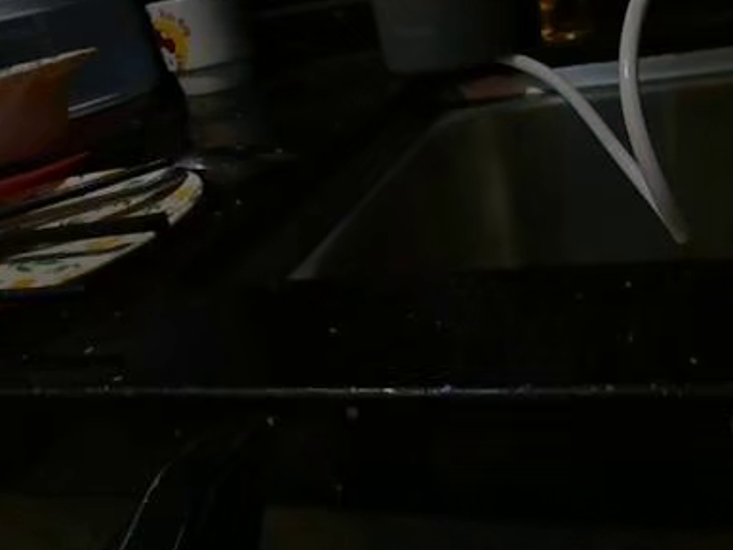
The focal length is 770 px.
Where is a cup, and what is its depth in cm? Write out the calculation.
Position in the image: (202, 25)
Edges: (163, 52), (246, 33)
Apparent span = √((246 − 163)² + (52 − 33)²) = 85 px
Actual span ≈ 7.4 cm
Distance = focal length × actual span / apparent span = 770 × 7.4 / 85 = 67.0 cm
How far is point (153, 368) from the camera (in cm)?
21.8
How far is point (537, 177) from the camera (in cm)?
60.1
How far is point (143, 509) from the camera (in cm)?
8.1
